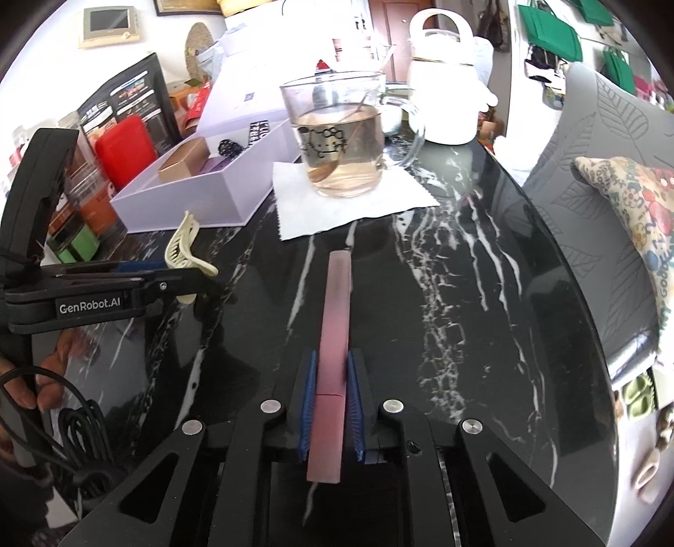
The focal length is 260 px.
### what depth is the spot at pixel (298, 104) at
Estimated at 6.3in.

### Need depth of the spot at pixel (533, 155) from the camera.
About 50.8in from the camera.

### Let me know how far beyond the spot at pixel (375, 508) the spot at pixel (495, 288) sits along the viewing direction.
Around 2.4in, I think.

